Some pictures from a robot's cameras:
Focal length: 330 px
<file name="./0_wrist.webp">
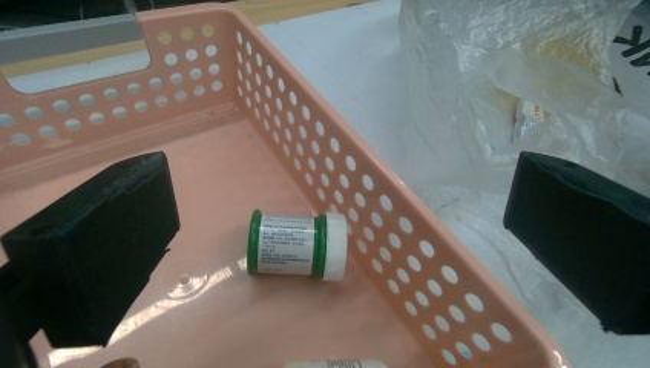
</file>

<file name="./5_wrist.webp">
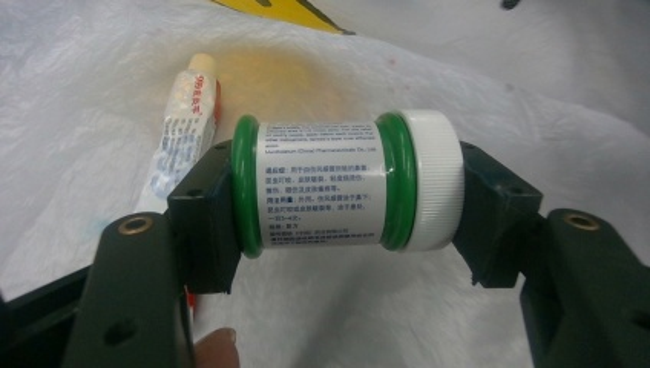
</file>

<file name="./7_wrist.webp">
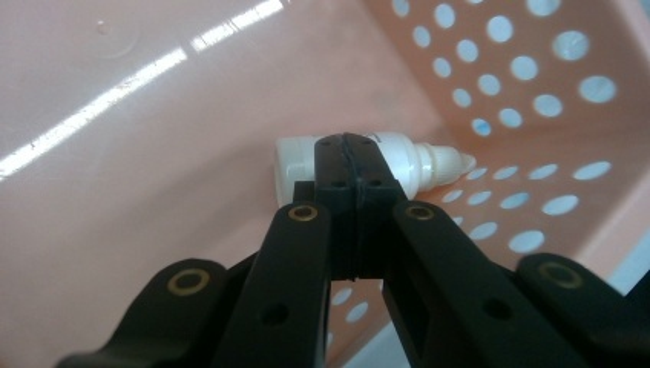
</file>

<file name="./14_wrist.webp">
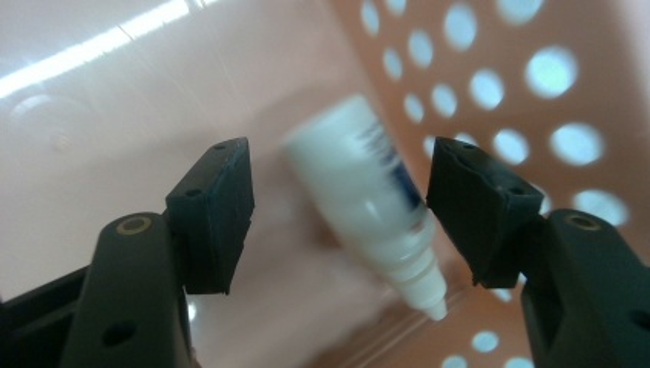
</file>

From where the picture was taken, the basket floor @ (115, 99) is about 103 millimeters away.
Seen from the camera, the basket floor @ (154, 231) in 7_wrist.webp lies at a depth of 128 millimeters.
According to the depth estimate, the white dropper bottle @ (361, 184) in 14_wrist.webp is 96 millimeters from the camera.
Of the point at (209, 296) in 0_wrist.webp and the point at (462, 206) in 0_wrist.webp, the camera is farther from the point at (462, 206) in 0_wrist.webp.
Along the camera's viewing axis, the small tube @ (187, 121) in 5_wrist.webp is 148 millimeters out.
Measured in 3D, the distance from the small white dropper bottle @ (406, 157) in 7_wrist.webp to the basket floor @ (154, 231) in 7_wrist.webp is 101 millimeters.
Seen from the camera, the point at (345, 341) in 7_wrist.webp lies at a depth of 100 millimeters.
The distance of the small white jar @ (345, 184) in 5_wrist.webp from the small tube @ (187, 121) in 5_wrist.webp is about 103 millimeters.
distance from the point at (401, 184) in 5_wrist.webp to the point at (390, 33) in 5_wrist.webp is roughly 184 millimeters
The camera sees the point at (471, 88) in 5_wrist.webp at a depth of 200 millimeters.
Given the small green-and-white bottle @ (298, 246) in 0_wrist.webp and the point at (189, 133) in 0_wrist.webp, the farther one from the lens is the point at (189, 133) in 0_wrist.webp.
